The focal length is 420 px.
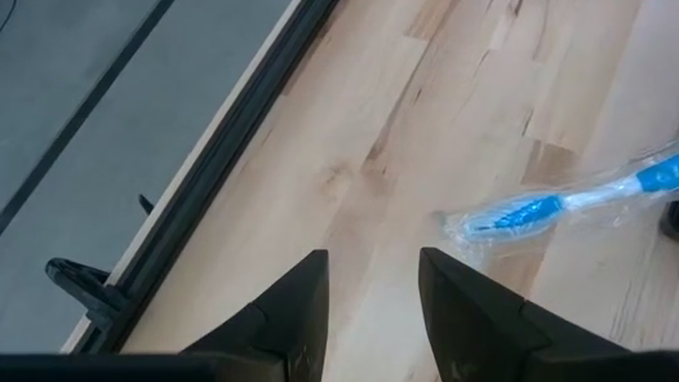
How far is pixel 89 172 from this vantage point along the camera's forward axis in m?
1.592

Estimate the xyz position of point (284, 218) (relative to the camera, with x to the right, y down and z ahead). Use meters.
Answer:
(-0.040, 0.020, 0.303)

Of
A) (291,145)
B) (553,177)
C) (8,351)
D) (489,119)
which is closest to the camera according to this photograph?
(553,177)

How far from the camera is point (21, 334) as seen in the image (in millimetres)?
1390

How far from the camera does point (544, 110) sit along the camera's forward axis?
0.286 meters

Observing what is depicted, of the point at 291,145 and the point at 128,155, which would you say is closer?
the point at 291,145

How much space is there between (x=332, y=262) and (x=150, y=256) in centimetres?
13.4

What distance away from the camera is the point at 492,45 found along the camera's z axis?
0.316m

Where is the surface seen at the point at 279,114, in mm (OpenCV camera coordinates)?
(-49, -63, 340)

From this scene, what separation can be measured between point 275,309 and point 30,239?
186.6 centimetres

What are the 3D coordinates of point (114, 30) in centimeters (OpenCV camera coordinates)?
(-102.5, -73.2, 188.1)

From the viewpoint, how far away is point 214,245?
1.012ft

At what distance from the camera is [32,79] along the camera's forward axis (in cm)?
189.7

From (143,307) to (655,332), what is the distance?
318 millimetres

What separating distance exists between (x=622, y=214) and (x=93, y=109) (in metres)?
1.925

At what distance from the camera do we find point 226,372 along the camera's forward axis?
3.5 centimetres

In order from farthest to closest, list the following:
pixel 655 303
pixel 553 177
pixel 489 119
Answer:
pixel 489 119
pixel 553 177
pixel 655 303

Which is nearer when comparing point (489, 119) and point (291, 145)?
point (489, 119)

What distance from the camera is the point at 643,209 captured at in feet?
0.807

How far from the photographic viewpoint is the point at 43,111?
179.7 centimetres

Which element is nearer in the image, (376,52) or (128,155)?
(376,52)

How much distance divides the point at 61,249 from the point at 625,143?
5.632ft

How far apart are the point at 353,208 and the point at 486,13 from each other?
190mm
